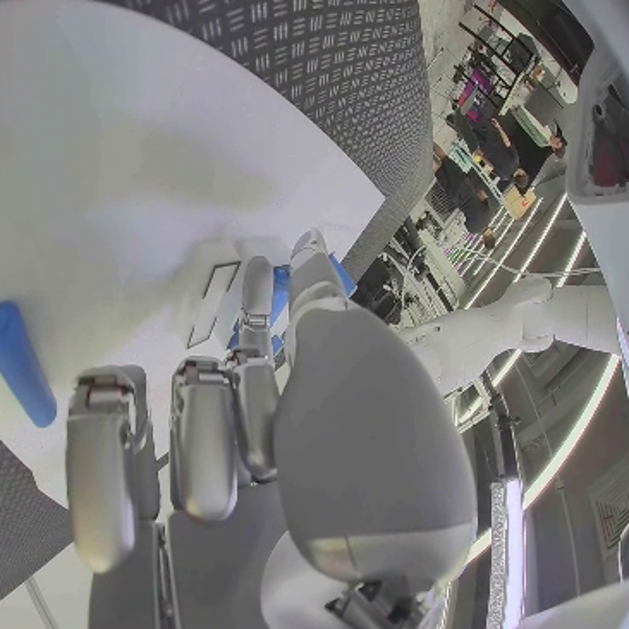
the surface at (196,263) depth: 0.101 meters
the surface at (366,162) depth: 0.194 meters
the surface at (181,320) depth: 0.118 meters
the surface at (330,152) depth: 0.140 meters
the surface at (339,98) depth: 0.112 meters
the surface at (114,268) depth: 0.067 meters
